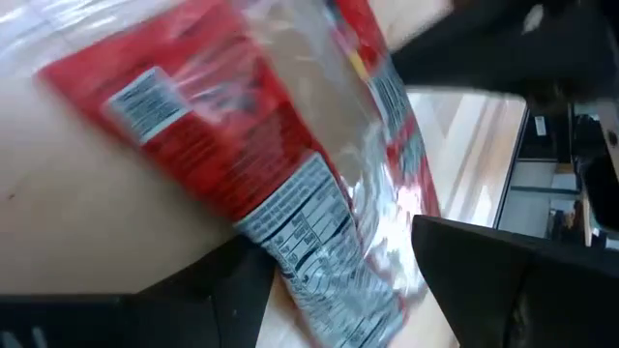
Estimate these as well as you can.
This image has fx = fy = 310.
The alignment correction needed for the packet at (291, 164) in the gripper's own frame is 0.016 m to the left and 0.028 m up.
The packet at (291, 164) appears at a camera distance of 0.091 m.
